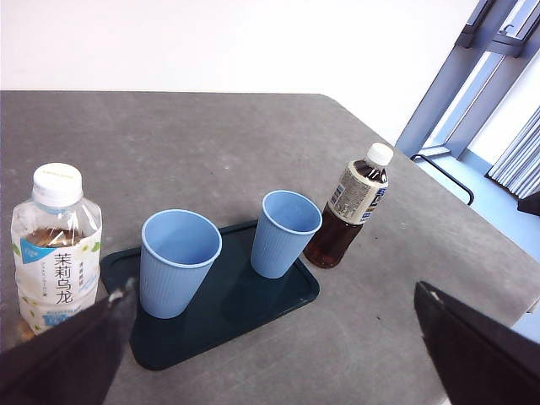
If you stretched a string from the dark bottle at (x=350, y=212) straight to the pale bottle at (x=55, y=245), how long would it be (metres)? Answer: 0.379 m.
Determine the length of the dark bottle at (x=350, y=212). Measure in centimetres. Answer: 21.3 cm.
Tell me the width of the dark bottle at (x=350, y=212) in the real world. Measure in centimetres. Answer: 6.2 cm.
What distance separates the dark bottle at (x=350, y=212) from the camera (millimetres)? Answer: 548 mm.
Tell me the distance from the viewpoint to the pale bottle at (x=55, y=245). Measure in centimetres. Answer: 27.7 cm.
